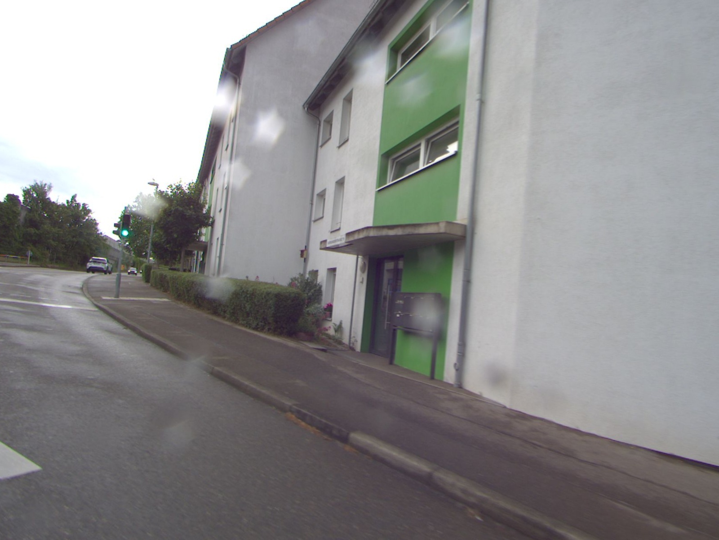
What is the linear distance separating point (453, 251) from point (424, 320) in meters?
1.31

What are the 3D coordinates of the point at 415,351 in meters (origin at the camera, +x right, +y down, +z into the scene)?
(1.12, 1.56, 8.77)

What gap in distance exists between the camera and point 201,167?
3077 cm

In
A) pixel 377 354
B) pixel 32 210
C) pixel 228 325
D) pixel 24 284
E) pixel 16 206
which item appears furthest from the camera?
pixel 32 210

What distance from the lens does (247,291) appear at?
37.6 feet

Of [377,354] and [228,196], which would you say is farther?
[228,196]

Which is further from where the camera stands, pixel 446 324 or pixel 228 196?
pixel 228 196

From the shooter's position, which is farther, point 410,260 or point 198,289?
point 198,289

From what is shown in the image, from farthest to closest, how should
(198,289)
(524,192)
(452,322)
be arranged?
(198,289) > (452,322) > (524,192)

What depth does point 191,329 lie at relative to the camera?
1031 cm

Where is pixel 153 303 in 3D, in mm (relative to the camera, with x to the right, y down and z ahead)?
(-7382, 1179, 15745)

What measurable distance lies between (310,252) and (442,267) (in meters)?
8.96

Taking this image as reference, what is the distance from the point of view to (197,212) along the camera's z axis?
878 inches

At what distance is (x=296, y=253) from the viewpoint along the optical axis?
16.9 metres

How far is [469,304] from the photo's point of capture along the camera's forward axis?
7365mm

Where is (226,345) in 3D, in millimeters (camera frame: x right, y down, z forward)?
(-2566, 1417, 8514)

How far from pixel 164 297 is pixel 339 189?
30.6ft

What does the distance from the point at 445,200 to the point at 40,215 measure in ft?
208

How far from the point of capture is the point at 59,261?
65682 mm

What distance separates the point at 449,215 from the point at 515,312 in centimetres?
251

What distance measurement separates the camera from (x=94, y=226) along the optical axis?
71.4 meters

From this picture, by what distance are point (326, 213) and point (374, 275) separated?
4.55 metres

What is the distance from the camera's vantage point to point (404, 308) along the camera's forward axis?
8982 millimetres
